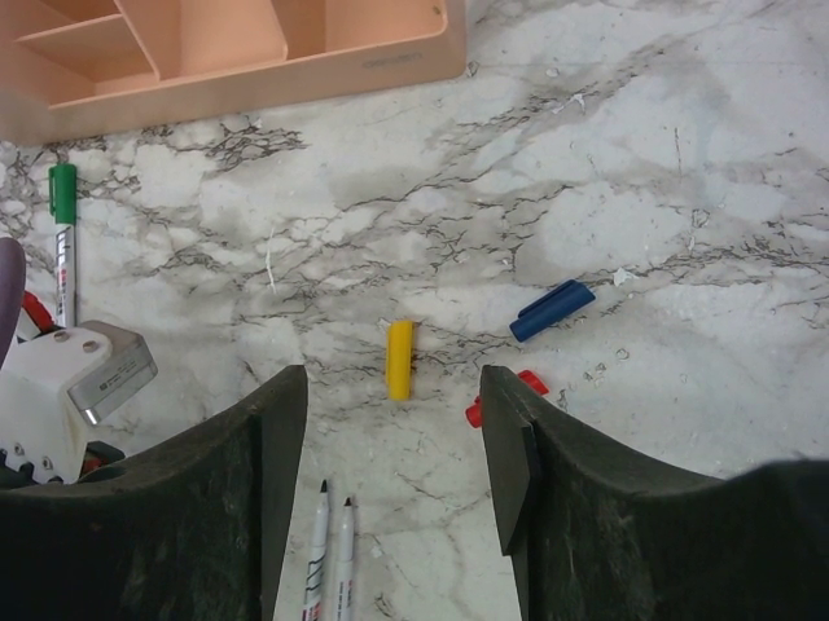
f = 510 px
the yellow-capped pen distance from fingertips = 0.117 m
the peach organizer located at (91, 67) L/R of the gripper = Left
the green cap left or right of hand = Left
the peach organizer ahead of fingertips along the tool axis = 0.233 m
